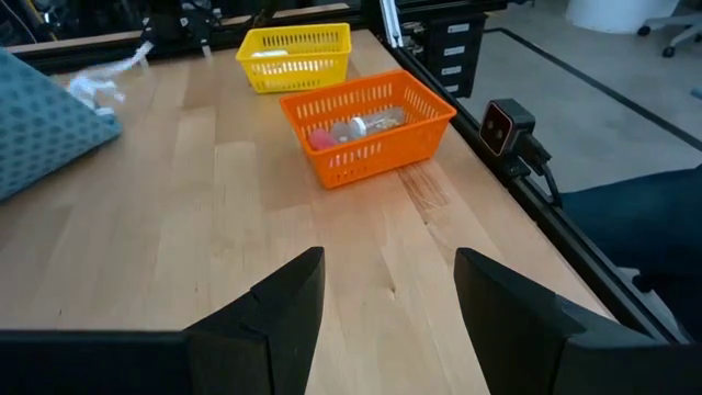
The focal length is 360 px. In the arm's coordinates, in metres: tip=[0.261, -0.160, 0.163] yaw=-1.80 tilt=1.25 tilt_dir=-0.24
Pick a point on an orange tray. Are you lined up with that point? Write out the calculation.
Orange tray: at (440, 108)
Going straight down, the gripper lands: below the image
Error right in the image: about 0.081 m
Error up in the image: about 0.275 m
Image right, in the arm's axes = (cos(yaw), sin(yaw)) = (cos(-1.80), sin(-1.80)) = (-0.227, -0.974)
Image up, in the arm's axes = (-sin(yaw), cos(yaw)) = (0.974, -0.227)
Move = error right * image right + error up * image up = 0.081 * (-0.227, -0.974) + 0.275 * (0.974, -0.227) = (0.249, -0.141) m
Goal = tip + move = (0.261, -0.160) + (0.249, -0.141) = (0.510, -0.301) m
Distance to move = sqrt(0.249^2 + (-0.141)^2) = 0.286 m
Lined up (within 0.02 m)? 0.286 >= 0.02, so no
